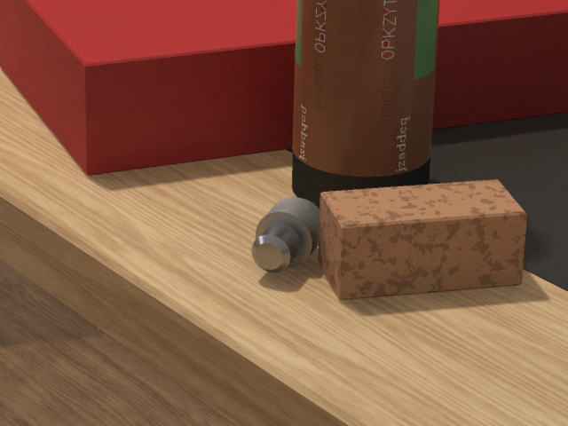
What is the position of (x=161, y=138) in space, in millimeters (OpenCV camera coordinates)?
(-45, -27, 753)

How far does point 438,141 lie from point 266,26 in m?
0.081

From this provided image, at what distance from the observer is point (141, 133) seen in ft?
2.456

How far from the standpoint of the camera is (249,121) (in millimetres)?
764

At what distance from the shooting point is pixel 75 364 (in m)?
2.428

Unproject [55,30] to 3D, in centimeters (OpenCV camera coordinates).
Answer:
(-8.6, -6.8, 76.3)

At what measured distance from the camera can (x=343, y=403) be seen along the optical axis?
0.598 metres

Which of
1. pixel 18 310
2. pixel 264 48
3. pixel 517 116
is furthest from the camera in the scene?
pixel 18 310

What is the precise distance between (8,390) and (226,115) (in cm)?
165.1

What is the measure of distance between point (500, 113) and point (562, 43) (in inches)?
1.44

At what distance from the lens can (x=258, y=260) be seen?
667 millimetres

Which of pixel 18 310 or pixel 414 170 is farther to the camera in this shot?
pixel 18 310

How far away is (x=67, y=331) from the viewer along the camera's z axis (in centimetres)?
250.5

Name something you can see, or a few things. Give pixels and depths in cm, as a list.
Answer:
- plug (287, 234): 66.7 cm

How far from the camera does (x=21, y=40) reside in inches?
31.88

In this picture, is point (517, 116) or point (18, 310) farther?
point (18, 310)

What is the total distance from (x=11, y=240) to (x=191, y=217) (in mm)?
69

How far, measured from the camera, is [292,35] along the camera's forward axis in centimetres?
76.4
